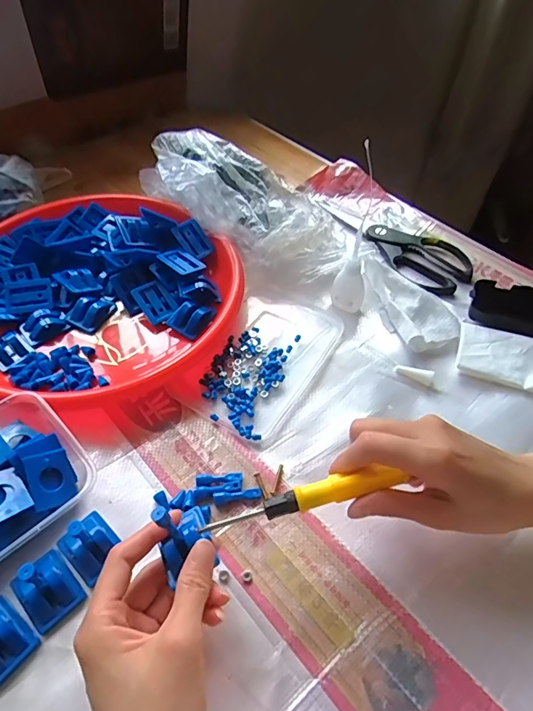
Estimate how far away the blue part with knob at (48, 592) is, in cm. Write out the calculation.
Edge pixels: (24, 564), (61, 621)
True span: about 4.4 cm
Span in pixels = sqrt((61 - 24)^2 + (621 - 564)^2) = 68 px
Focal length: about 450 px
Depth = focal length * true span / span in pixels = 450 * 4.4 / 68 = 29.1 cm
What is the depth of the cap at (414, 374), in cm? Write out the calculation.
Edge pixels: (393, 370), (434, 377)
True span: about 3.9 cm
Span in pixels = sqrt((434 - 393)^2 + (377 - 370)^2) = 42 px
Depth = focal length * true span / span in pixels = 450 * 3.9 / 42 = 41.8 cm
